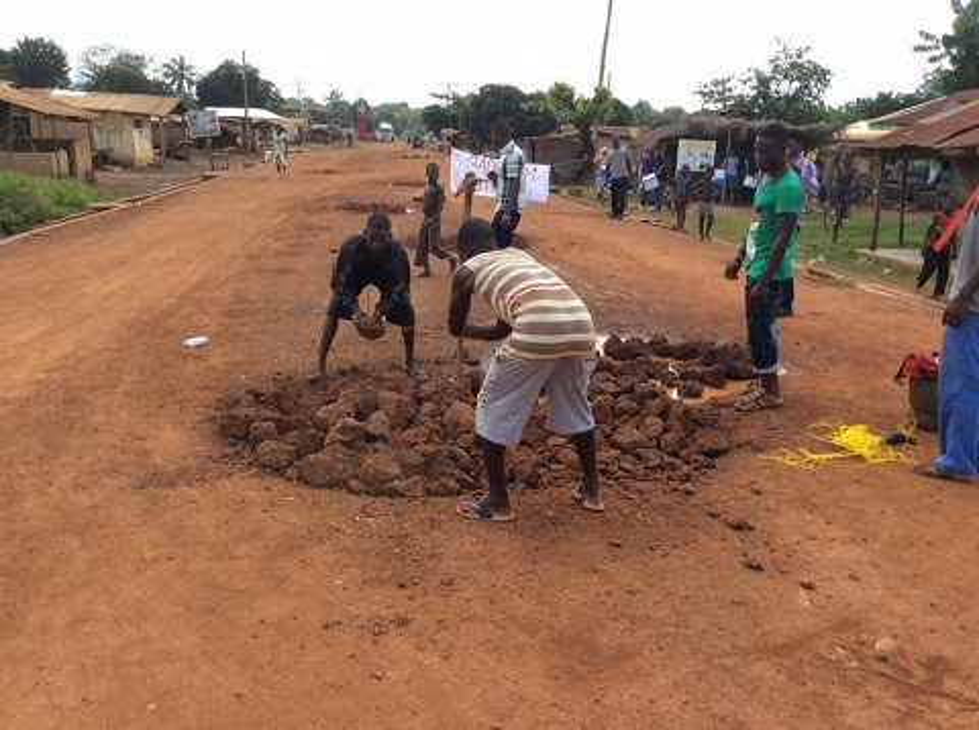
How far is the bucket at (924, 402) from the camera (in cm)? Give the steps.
Edges: (922, 378), (922, 430)
Real size ≈ 32.8 cm
Apparent size = 430 − 378 = 52 px
Focal length ≈ 840 px
Depth = focal length × real size / apparent size = 840 × 32.8 / 52 = 529.8 cm
